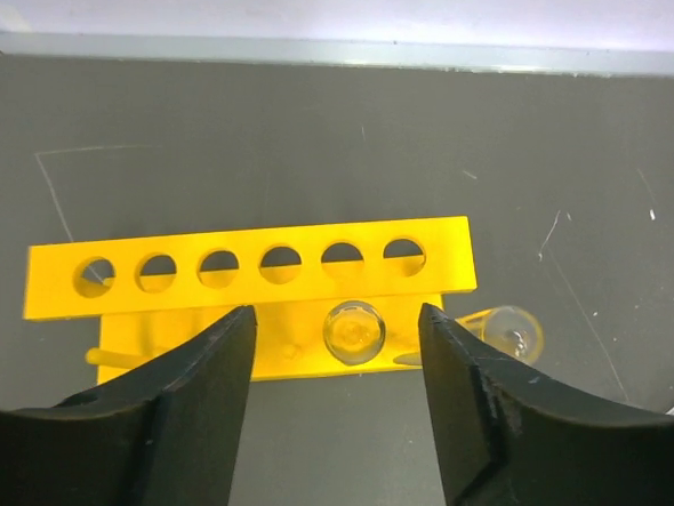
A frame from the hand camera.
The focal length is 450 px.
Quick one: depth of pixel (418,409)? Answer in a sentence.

The camera is 294 millimeters from pixel (418,409).

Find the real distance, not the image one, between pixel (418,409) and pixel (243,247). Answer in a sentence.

The distance is about 161 millimeters.

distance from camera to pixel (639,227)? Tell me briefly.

About 326 millimeters from the camera.

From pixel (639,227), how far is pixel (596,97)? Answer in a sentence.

I'd say 110 millimeters.

